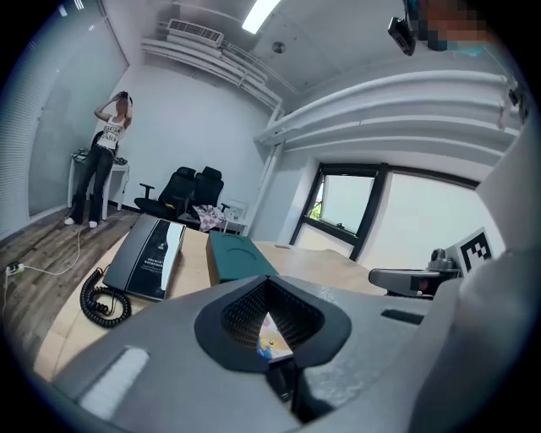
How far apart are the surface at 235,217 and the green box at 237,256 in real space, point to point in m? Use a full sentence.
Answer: The green box at 237,256 lies at a distance from the surface at 235,217 of about 1.93 meters.
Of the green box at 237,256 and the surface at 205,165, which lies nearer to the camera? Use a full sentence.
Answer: The nearer to the camera, of the green box at 237,256 and the surface at 205,165, is the green box at 237,256.
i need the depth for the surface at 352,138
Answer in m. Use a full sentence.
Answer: Relative to the camera, the surface at 352,138 sits at a depth of 1.18 meters.
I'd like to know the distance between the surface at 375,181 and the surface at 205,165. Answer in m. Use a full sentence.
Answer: Taking depth into account, the surface at 375,181 and the surface at 205,165 are 2.50 meters apart.
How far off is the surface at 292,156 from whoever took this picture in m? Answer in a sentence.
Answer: The distance between the camera and the surface at 292,156 comes out to 2.09 meters.
